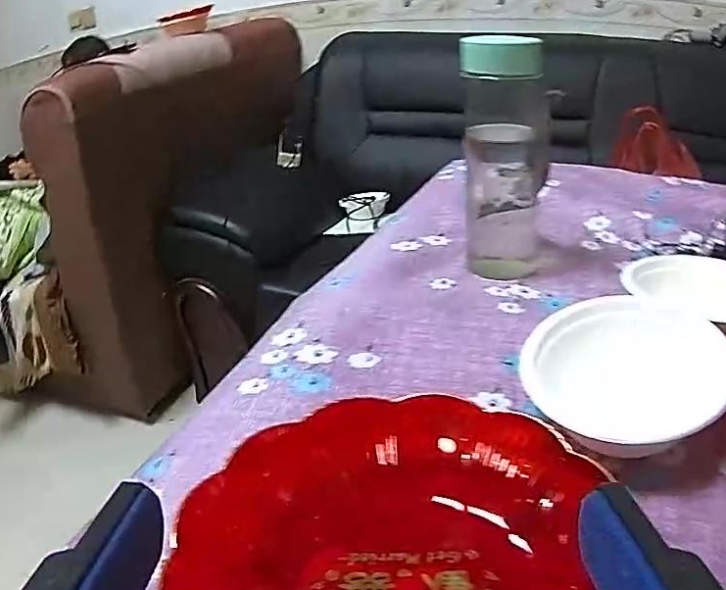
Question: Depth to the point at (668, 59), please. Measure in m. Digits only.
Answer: 1.37

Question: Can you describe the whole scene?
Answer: A table with a purple floral cloth stands in what looks like a living room, holding a shiny red dish, white bowls and a clear bottle with a green lid. Behind it are a black sofa and a brown piece of furniture. Two dark blue gripper fingers show at the bottom edges of the photo.

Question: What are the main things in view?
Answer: Red dish, white bowls, clear bottle, tablecloth, black sofa, red bag

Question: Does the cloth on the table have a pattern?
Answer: Yes, the cloth has a flower pattern.

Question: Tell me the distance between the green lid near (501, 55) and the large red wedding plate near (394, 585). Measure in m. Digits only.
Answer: 0.38

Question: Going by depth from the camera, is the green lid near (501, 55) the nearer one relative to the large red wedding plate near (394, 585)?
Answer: no

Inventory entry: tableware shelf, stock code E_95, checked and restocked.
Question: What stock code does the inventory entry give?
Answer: E_95

